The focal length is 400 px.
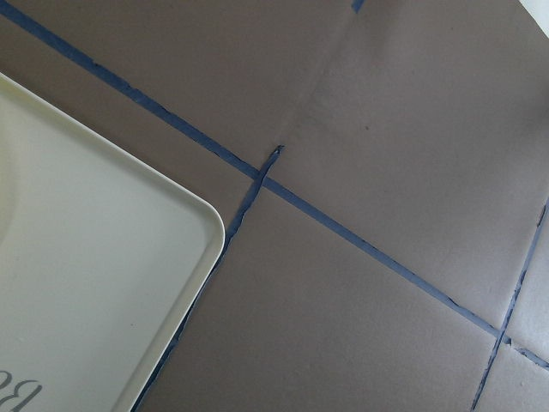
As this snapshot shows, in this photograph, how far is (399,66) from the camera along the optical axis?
0.442 meters

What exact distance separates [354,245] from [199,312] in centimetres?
17.5

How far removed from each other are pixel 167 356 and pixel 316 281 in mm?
156

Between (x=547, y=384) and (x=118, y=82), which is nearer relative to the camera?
(x=118, y=82)

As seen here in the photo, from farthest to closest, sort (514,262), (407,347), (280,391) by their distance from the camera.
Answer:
(514,262), (407,347), (280,391)

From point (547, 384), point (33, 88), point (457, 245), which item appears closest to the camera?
point (33, 88)

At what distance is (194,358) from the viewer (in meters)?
0.351

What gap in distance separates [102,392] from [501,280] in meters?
0.486

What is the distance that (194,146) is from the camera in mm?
347

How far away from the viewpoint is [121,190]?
32.0 centimetres

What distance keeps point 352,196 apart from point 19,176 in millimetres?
297

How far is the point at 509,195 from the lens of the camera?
52.8 cm

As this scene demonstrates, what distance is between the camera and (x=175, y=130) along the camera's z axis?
0.339m

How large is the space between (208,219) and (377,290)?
209mm

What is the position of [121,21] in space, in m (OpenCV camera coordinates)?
(-0.123, -0.150, 0.319)

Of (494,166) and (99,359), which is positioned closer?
(99,359)

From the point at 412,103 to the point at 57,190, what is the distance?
0.368 m

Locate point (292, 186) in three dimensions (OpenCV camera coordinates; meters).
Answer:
(0.017, -0.021, 0.389)

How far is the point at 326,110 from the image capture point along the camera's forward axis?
40.3cm

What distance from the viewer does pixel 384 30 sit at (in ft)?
1.417

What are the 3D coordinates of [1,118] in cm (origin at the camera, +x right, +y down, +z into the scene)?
(-19.6, -6.4, 28.5)

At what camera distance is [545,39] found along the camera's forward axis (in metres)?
0.552

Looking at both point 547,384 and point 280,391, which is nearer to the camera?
point 280,391
